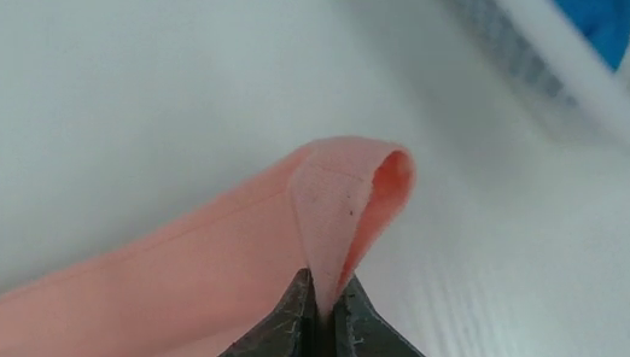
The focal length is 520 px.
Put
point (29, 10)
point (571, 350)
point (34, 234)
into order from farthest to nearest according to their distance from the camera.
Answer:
point (29, 10)
point (34, 234)
point (571, 350)

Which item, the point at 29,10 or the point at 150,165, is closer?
the point at 150,165

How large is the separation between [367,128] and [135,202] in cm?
12.0

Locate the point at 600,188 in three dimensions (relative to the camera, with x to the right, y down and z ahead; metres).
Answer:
(0.141, 0.005, 0.250)

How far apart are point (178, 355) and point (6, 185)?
0.124m

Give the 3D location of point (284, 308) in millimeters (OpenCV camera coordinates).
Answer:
(-6, 28, 110)

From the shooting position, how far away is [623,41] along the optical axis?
19.3 centimetres

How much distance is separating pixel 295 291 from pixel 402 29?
19.2 cm

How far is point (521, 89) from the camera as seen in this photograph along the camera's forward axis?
26.3 cm

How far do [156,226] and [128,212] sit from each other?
0.051ft

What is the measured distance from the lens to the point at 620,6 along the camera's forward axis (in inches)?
7.30

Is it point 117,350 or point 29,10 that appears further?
point 29,10

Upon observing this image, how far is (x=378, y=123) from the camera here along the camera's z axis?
0.863 ft

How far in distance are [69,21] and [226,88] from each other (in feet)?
0.306

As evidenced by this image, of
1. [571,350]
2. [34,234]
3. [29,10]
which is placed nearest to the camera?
[571,350]

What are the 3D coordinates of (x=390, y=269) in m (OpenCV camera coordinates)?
(0.036, 0.044, 0.246)

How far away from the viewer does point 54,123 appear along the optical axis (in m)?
0.272

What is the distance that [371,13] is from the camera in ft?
0.912

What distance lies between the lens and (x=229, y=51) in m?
0.277

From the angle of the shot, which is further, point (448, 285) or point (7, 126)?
point (7, 126)

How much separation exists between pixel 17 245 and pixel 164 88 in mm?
105

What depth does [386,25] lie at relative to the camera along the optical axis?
0.276 metres

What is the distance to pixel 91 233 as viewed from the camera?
0.258m
